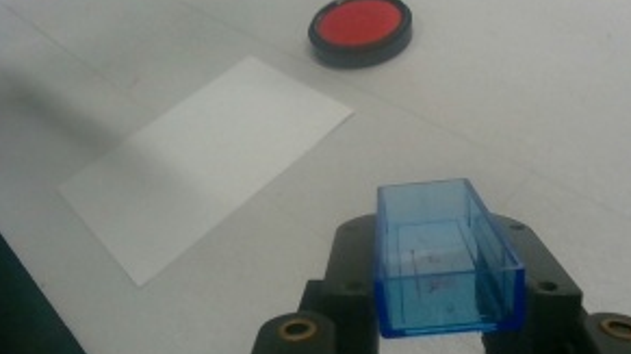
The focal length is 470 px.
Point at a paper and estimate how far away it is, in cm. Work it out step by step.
Pixel: (204, 157)
Edge pixels: (99, 237), (294, 79)
Apparent size = √((294 − 99)² + (237 − 79)²) = 251 px
Real size ≈ 14.7 cm
Depth = focal length × real size ÷ apparent size = 470 × 14.7 ÷ 251 = 27.5 cm
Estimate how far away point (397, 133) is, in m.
0.261
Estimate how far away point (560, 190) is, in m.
0.225
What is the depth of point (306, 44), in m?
0.323
